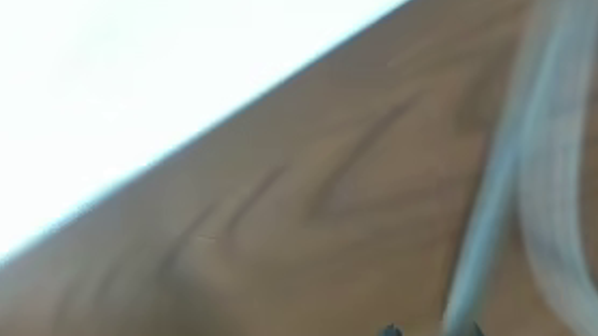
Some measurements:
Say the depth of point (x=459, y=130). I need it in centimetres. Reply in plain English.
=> 39.8 centimetres.
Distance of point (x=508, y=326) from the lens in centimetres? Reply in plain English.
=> Somewhere near 35.7 centimetres.
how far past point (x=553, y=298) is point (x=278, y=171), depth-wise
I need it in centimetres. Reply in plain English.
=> 18.3 centimetres.
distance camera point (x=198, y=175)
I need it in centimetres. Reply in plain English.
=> It's about 60.2 centimetres away.
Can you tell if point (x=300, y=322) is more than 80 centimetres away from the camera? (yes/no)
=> No.
